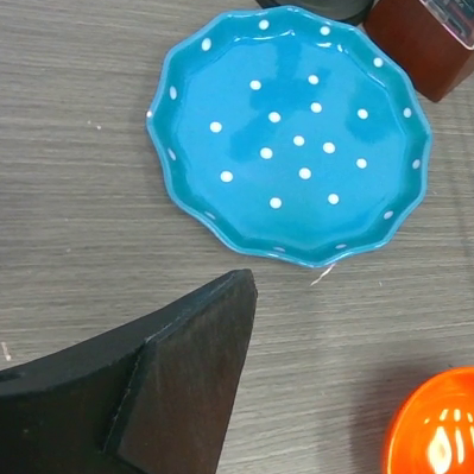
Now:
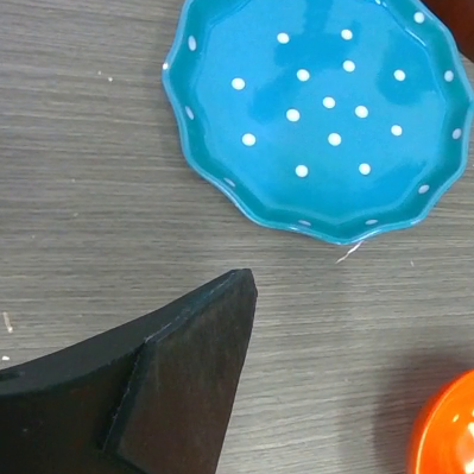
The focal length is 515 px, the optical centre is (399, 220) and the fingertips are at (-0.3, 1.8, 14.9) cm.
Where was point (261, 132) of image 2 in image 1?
[238, 169]
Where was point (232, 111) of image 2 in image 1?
[210, 151]
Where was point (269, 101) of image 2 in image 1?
[244, 141]
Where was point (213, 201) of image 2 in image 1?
[195, 233]
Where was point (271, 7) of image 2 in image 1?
[244, 58]
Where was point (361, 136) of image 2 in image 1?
[329, 169]
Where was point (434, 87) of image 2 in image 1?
[394, 123]
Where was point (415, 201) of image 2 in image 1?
[380, 226]
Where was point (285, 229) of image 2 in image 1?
[263, 256]
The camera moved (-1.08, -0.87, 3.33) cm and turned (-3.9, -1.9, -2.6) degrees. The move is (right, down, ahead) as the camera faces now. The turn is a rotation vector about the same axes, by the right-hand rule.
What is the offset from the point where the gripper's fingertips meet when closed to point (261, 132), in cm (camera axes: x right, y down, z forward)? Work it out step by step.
In image 1: (238, 169)
Lens distortion: small
With the camera's turn undone = (238, 169) rotated by (3.9, 1.9, 2.6) degrees = (258, 127)
Shift in y = 127 - 132 = -5 px, too small to triangulate
Depth ~ 31.6 cm
Right of the camera = (x - centre x) * depth / focal length = (261 - 399) * 31.6 / 515 = -8.5 cm
Down from the camera = (y - centre y) * depth / focal length = (132 - 220) * 31.6 / 515 = -5.4 cm
From the fingertips = (right, down, depth) - fingertips = (-8.5, -5.4, 31.6) - (-0.3, 1.8, 14.9) = (-8.2, -7.2, 16.7) cm
Would closing now pinch that exact spot? no
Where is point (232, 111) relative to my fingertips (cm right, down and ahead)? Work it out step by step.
In image 1: (210, 151)
Lens distortion: small
With the camera's turn undone = (210, 151) rotated by (3.9, 1.9, 2.6) degrees = (231, 108)
Shift in y = 108 - 111 = -3 px, too small to triangulate
Depth ~ 31.2 cm
Right of the camera = (x - centre x) * depth / focal length = (232 - 399) * 31.2 / 515 = -10.1 cm
Down from the camera = (y - centre y) * depth / focal length = (111 - 220) * 31.2 / 515 = -6.6 cm
From the fingertips = (right, down, depth) - fingertips = (-10.1, -6.6, 31.2) - (-0.3, 1.8, 14.9) = (-9.8, -8.4, 16.3) cm
Would closing now pinch that exact spot? no
